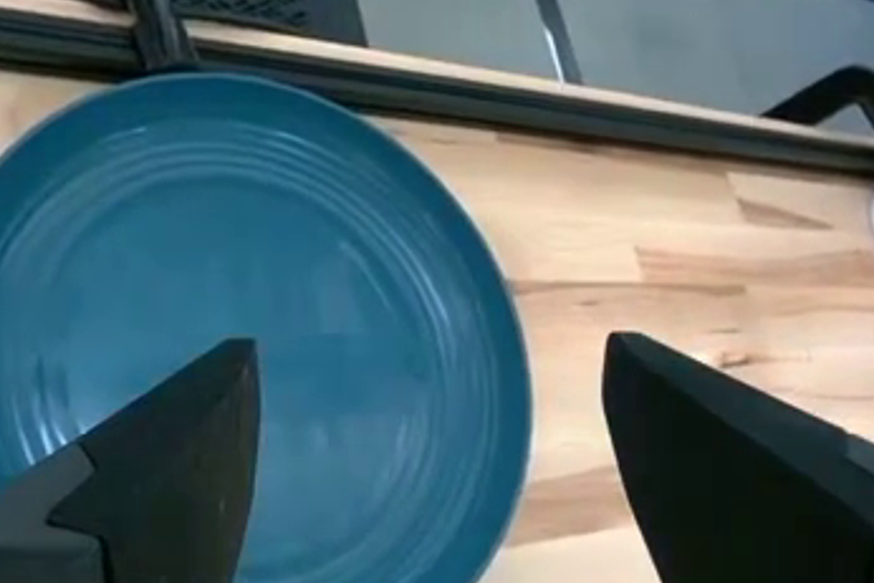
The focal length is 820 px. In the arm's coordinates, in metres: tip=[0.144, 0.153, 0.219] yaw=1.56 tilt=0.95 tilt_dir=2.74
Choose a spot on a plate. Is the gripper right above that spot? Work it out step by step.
Plate: at (205, 213)
Where the gripper would land: (81, 565)
Gap right in the picture ~ 0.030 m
Gap up in the picture ~ 0.150 m
Picture right, in the arm's axes = (cos(yaw), sin(yaw)) = (cos(1.56), sin(1.56)) = (0.011, 1.000)
Picture up, in the arm's axes = (-sin(yaw), cos(yaw)) = (-1.000, 0.011)
Move = gap right * picture right + gap up * picture up = 0.030 * (0.011, 1.000) + 0.150 * (-1.000, 0.011) = (-0.150, 0.032) m
New position = tip + move = (0.144, 0.153) + (-0.150, 0.032) = (-0.006, 0.185) m
Length of the move = sqrt((-0.150)**2 + 0.032**2) = 0.153 m
Lined up (within 0.02 m)? 0.153 >= 0.02, so no
